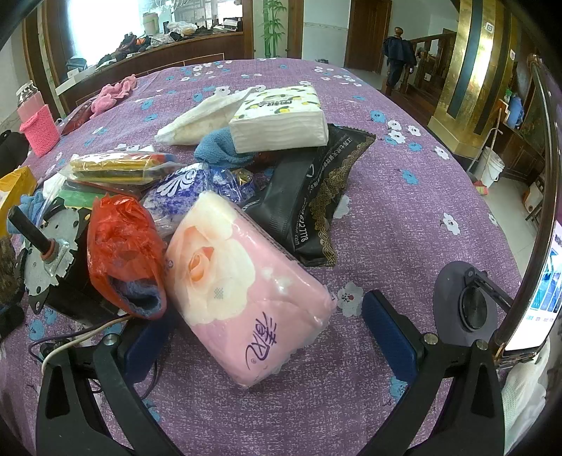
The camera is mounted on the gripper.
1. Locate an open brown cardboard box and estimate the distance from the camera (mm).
not visible
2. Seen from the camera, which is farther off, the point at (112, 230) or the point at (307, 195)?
point at (307, 195)
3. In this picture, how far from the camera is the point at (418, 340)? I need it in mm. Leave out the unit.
62
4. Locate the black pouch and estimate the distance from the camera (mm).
(309, 196), 124 millimetres
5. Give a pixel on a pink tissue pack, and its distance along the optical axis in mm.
(246, 295), 76 millimetres
